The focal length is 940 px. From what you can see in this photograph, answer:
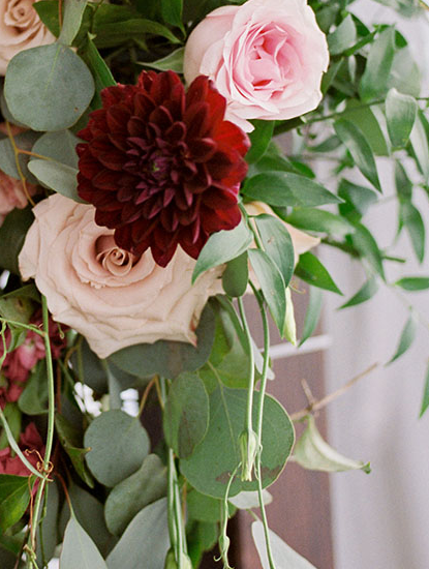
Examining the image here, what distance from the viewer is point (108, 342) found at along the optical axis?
1.34ft

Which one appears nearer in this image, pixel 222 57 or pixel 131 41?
pixel 222 57

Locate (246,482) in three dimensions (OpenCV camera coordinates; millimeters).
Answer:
(13, 83, 418)

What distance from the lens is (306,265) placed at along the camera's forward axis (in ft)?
1.57

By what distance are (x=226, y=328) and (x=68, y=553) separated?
12 cm

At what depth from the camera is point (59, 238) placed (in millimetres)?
389

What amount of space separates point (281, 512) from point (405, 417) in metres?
0.12

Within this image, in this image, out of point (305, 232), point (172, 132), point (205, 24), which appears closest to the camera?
point (172, 132)

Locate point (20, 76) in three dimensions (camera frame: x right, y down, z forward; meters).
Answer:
(-0.08, -0.08, 0.36)

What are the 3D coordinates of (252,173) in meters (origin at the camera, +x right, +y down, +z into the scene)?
(0.02, -0.05, 0.43)

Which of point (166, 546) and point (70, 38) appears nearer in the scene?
point (70, 38)

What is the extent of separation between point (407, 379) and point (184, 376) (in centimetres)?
30

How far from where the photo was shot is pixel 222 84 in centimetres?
36

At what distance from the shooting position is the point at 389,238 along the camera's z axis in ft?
2.23

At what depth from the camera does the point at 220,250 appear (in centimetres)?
34

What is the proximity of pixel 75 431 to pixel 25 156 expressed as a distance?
136mm

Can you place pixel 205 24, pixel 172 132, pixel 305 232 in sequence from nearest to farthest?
pixel 172 132 → pixel 205 24 → pixel 305 232

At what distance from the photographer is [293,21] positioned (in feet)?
1.21

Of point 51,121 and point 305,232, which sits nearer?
point 51,121

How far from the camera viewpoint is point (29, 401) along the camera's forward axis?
44cm

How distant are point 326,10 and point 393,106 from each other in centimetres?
8

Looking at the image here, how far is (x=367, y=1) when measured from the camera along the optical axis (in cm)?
65

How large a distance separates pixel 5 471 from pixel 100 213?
163 millimetres
